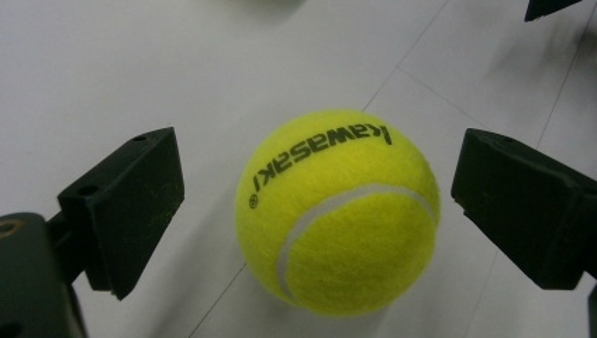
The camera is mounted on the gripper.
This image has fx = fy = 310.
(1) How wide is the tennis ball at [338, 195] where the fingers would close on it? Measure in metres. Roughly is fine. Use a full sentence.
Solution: The tennis ball at [338, 195] is roughly 0.06m across.
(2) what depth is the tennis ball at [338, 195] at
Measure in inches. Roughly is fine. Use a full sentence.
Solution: The tennis ball at [338, 195] sits 3in from the camera.
